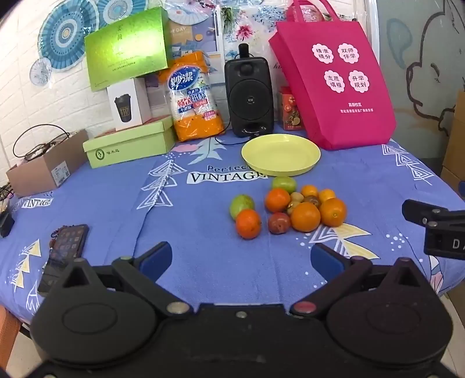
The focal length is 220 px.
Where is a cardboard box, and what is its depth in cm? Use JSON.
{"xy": [57, 166], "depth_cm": 49.9}
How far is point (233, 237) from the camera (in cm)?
31.0
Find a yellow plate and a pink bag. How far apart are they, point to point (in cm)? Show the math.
Yellow plate: pixel (273, 154), depth ≈ 51.7 cm
Pink bag: pixel (331, 70), depth ≈ 50.4 cm
Gap across the image ≈ 30.8 cm
Depth gap = 51.7 − 50.4 = 1.3 cm
Total distance = √(gap across the image² + depth gap²) = √(30.8² + 1.3²) = 30.8 cm
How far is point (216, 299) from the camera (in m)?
0.226
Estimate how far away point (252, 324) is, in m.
0.053
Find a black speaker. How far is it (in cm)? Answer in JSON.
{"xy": [249, 92], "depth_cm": 55.0}
